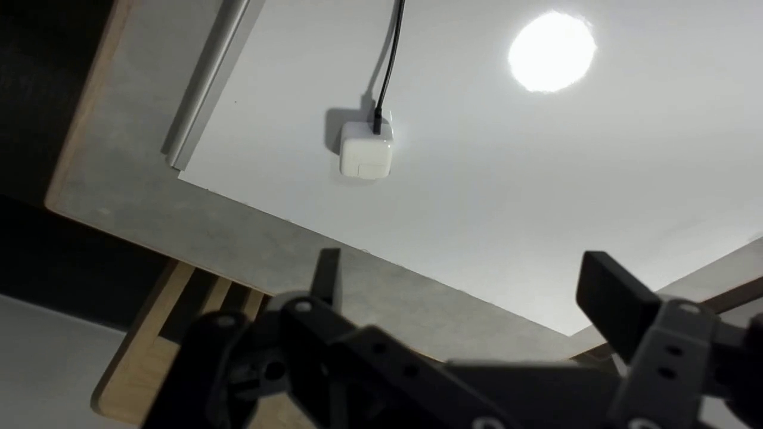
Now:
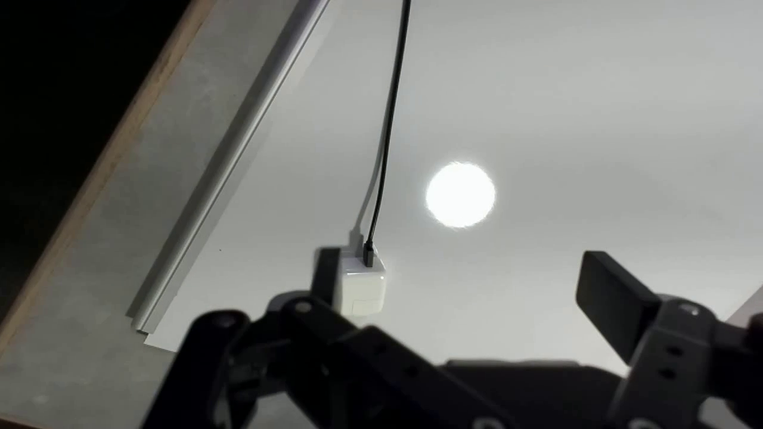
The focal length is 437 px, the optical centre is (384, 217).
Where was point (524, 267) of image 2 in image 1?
[545, 152]
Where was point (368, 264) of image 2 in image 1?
[376, 131]
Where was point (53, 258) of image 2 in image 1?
[92, 93]
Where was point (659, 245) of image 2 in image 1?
[708, 144]
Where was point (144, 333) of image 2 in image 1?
[177, 170]
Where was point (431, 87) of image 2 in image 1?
out of view
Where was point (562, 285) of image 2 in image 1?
[584, 174]
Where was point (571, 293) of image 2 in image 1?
[593, 183]
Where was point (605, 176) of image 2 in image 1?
[659, 59]
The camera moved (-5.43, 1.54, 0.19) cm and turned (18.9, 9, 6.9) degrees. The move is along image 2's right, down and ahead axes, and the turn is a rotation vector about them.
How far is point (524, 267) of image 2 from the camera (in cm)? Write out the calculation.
Match in image 1: (545, 152)
Lens distortion: small
With the camera's turn undone = (545, 152) rotated by (-18.9, -9, -6.9) degrees = (470, 283)
Parallax in x = 470 - 524 = -54 px
Pixels from centre = 470 - 384 = 86 px
Depth = (focal length · move right - pixels from centre · move ahead) / parallax = (437 · (-5.43) - 86 · 0.19) / (-54) = (-2372.91 - 16.34) / (-54) = -2389.25 / (-54) = 44.2 cm
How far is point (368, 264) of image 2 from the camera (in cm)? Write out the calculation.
Match in image 1: (376, 131)
Lens distortion: small
With the camera's turn undone = (376, 131) rotated by (-18.9, -9, -6.9) degrees = (305, 282)
Parallax in x = 305 - 368 = -63 px
Pixels from centre = 305 - 384 = -79 px
Depth = (focal length · move right - pixels from centre · move ahead) / parallax = (437 · (-5.43) - (-79) · 0.19) / (-63) = (-2372.91 - (-15.01)) / (-63) = -2357.9 / (-63) = 37.4 cm
